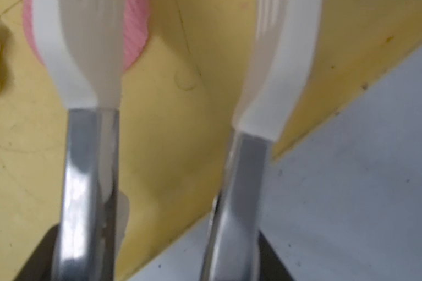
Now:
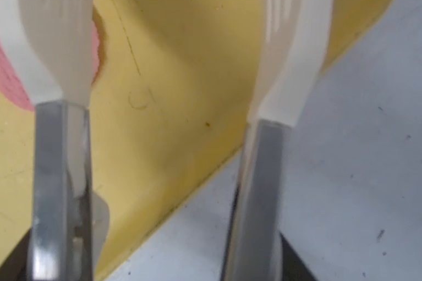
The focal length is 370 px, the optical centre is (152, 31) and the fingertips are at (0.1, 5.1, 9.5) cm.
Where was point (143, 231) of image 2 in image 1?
[183, 222]
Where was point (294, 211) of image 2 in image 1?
[340, 213]
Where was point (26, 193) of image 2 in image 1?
[55, 174]
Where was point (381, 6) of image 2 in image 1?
out of view
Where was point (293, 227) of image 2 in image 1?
[338, 230]
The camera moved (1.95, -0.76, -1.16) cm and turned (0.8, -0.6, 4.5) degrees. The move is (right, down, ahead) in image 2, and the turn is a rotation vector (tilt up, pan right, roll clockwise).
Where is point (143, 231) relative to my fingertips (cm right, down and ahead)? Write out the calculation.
In image 1: (183, 222)
Lens distortion: small
Without the rotation = (183, 222) rotated by (-0.8, 0.6, -4.5) degrees = (202, 226)
Disparity in x = 202 - 143 = 59 px
Pixels from centre = 202 - 152 = 50 px
Depth = (focal length * move right - pixels from centre * move ahead) / disparity = (370 * 1.95 - 50 * (-1.16)) / 59 = (721.5 - (-58)) / 59 = 779.5 / 59 = 13.2 cm
Right of the camera: about -0.3 cm
Down from the camera: about 6.7 cm
Offset = (right, down, depth) - fingertips = (-0.3, 6.7, 13.2) - (0.1, 5.1, 9.5) = (-0.4, 1.6, 3.7) cm
If I closed now, would that point be between the fingertips? no
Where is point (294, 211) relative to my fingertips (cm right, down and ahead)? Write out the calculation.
In image 1: (340, 213)
Lens distortion: small
Without the rotation = (340, 213) rotated by (-0.8, 0.6, -4.5) degrees = (360, 205)
Disparity in x = 360 - 294 = 66 px
Pixels from centre = 360 - 152 = 208 px
Depth = (focal length * move right - pixels from centre * move ahead) / disparity = (370 * 1.95 - 208 * (-1.16)) / 66 = (721.5 - (-241.28)) / 66 = 962.78 / 66 = 14.6 cm
Right of the camera: about 5.6 cm
Down from the camera: about 6.6 cm
Offset = (right, down, depth) - fingertips = (5.6, 6.6, 14.6) - (0.1, 5.1, 9.5) = (5.5, 1.5, 5.1) cm
If I closed now, would that point be between the fingertips? no
